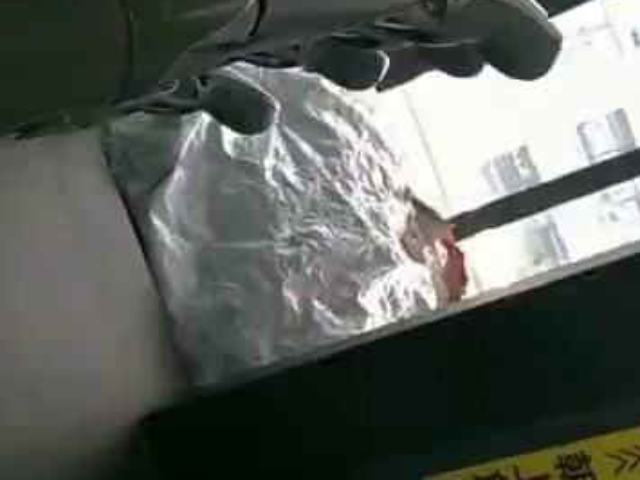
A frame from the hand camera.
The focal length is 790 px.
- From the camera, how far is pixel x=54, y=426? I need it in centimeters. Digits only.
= 29.2
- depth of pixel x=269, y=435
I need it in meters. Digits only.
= 0.308
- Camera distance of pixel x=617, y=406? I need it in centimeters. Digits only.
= 25.4
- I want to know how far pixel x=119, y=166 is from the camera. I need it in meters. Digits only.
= 0.393
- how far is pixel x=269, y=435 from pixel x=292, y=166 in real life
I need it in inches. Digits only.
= 7.9
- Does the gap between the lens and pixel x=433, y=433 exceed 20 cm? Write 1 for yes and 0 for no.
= 1
